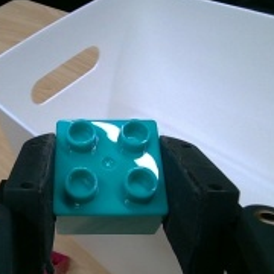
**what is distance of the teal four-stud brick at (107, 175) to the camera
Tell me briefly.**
Roughly 10.1 centimeters.

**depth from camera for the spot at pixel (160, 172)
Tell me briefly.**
It's 10.3 centimeters away.

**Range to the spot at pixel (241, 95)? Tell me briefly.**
I'd estimate 29.9 centimeters.

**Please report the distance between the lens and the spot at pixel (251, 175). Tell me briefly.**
Looks like 33.1 centimeters.

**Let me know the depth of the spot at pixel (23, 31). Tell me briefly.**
Estimated at 55.1 centimeters.

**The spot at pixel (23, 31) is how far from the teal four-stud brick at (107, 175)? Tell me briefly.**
roughly 52.4 centimeters

